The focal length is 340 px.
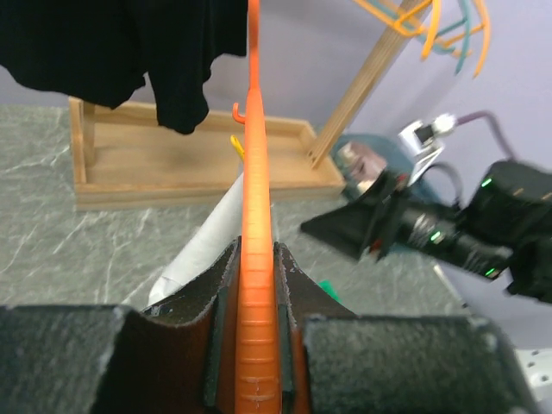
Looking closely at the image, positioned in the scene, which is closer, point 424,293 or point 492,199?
point 492,199

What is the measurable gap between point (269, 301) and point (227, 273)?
0.054 ft

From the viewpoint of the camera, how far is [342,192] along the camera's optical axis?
0.86 m

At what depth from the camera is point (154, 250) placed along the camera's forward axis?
0.56m

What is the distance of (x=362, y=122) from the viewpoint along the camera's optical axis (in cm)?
108.5

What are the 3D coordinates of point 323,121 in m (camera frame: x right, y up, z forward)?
(0.152, 0.274, 1.049)

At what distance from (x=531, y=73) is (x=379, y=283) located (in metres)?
0.54

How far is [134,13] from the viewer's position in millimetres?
393

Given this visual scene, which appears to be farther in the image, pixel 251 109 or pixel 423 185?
pixel 423 185

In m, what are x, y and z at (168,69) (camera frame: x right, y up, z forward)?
(-0.142, 0.188, 0.450)

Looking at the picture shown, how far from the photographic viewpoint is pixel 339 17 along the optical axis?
2.556 ft

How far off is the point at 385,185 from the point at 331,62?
659 mm

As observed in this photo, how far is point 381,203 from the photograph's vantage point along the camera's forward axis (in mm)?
334

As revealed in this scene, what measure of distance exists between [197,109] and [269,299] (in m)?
0.44

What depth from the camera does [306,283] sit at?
3.78 inches

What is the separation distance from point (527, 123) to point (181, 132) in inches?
27.94

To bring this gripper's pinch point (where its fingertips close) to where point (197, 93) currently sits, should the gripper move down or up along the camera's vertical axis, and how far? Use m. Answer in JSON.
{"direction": "up", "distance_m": 0.184}

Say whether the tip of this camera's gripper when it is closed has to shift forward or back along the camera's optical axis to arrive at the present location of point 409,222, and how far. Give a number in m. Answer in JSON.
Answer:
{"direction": "forward", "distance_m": 0.197}

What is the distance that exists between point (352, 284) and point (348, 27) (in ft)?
1.99

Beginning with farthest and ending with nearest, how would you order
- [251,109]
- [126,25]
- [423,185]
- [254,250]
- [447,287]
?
[423,185] > [447,287] > [126,25] > [251,109] > [254,250]

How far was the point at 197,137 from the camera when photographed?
0.77 metres

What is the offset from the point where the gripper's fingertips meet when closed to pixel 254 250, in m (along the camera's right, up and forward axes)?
(-0.001, 0.003, -0.030)

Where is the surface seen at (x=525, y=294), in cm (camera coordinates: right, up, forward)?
(24.3, -8.3, 32.3)

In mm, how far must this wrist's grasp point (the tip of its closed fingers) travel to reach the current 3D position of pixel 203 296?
64

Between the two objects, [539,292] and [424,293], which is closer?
[539,292]

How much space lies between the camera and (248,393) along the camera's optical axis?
93 mm

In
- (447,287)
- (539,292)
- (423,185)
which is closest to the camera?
(539,292)
